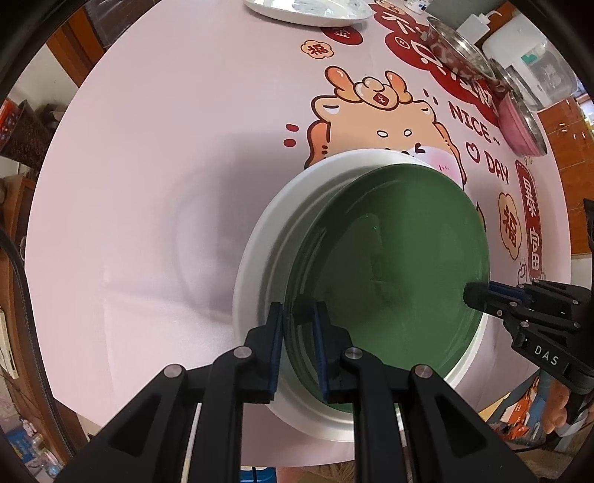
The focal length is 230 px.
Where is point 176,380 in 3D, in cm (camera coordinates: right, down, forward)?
(-4.0, 4.4, 6.1)

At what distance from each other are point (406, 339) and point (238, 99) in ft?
0.739

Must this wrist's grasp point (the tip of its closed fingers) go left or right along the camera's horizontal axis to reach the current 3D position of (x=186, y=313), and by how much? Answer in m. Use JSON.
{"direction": "left", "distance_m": 0.071}

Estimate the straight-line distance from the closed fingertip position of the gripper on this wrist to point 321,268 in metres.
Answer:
0.029

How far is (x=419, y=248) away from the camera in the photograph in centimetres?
14.4

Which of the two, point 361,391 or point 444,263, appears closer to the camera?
point 361,391

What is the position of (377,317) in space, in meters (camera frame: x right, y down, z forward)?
(0.054, 0.044, 0.141)

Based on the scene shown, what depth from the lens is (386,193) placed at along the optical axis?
0.438 feet

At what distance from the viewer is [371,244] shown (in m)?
0.138

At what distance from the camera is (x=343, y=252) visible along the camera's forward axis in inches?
5.26

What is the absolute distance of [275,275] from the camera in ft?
0.426

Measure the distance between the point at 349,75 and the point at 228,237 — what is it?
0.192m

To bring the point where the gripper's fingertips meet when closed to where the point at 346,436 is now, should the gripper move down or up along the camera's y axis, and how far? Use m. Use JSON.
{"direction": "down", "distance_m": 0.104}

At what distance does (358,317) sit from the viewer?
138 mm

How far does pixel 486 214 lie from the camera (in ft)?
0.620

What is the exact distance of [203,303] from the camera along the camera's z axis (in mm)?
137

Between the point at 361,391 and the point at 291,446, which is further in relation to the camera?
the point at 291,446

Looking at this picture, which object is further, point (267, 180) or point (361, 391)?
point (267, 180)

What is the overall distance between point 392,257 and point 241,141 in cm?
13.3

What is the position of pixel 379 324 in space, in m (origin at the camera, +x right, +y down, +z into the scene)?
(0.056, 0.049, 0.141)

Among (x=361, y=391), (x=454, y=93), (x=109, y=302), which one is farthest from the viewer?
(x=454, y=93)

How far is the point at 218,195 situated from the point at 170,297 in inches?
2.96

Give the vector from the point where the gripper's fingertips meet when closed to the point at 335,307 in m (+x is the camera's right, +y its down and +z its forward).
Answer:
(0.024, -0.002, 0.003)

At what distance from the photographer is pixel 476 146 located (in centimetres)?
19.7

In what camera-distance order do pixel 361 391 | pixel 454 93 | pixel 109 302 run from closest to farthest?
pixel 361 391 < pixel 109 302 < pixel 454 93

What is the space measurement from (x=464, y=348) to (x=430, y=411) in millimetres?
146

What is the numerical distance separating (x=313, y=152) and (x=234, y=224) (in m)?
0.077
